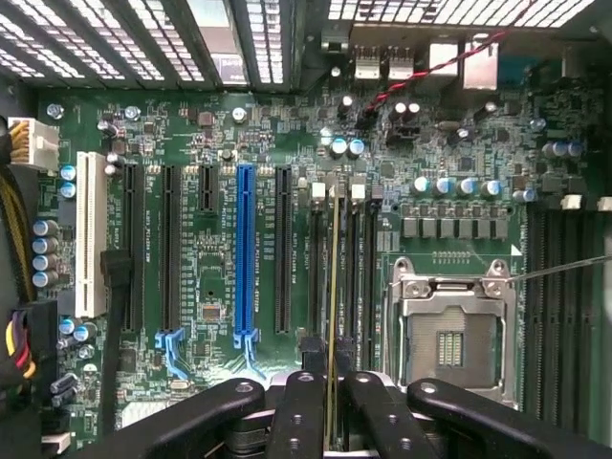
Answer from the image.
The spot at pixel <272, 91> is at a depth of 21 cm.
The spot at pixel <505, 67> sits 21 cm from the camera.
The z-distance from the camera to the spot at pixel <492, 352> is 21 cm.
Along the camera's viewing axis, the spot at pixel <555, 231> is 21 cm out.
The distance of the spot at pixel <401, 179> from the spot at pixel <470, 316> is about 9 cm.
